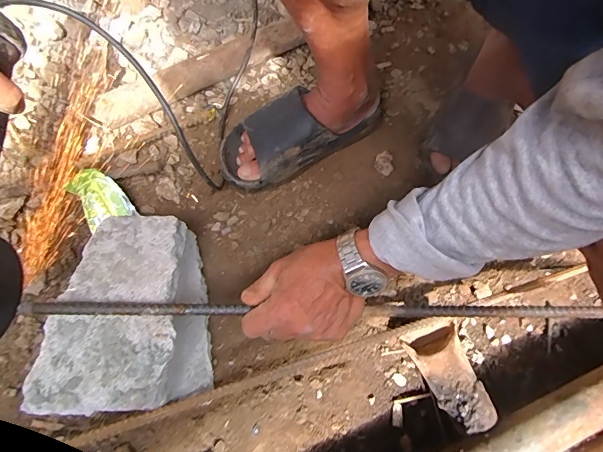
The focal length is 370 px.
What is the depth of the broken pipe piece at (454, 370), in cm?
42.1
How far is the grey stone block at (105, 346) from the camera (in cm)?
40.6
